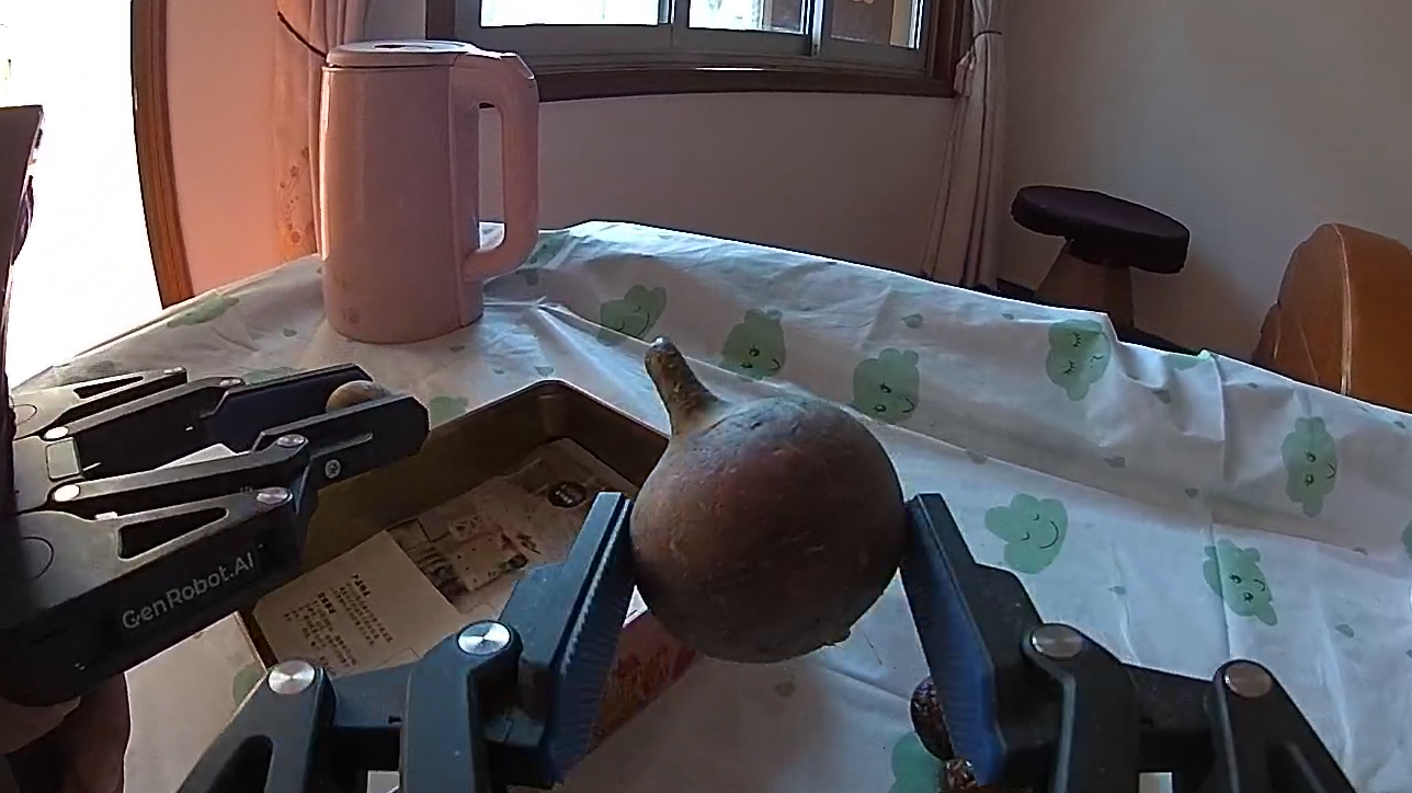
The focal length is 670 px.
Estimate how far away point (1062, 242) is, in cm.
220.6
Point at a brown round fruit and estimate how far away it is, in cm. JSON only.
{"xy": [771, 521], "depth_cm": 9.5}
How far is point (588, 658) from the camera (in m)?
0.081
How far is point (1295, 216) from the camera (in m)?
1.755
